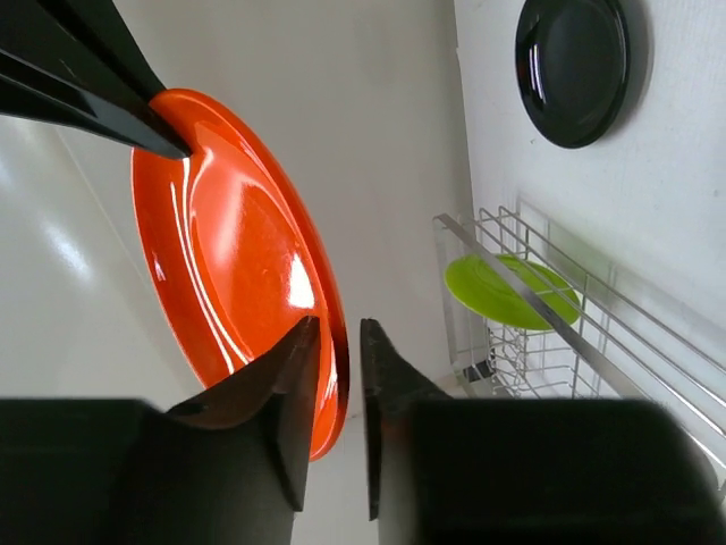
Forward gap along the gripper's pointing direction between gripper tips and the green plate seen at (472,281)? about 0.218 m
Left or right of the gripper: the orange plate seen at (238,260)? left
How far is the green plate seen at (472,281) laterally from where the fingertips are? right by 0.130 m
What's the distance from my viewpoint to the orange plate seen at (238,260)? about 0.200 m
How far in front of the tool tip does the glossy black round shallow plate seen at (573,56) sit along the approach axis, ignoring sideways offset? about 0.320 m
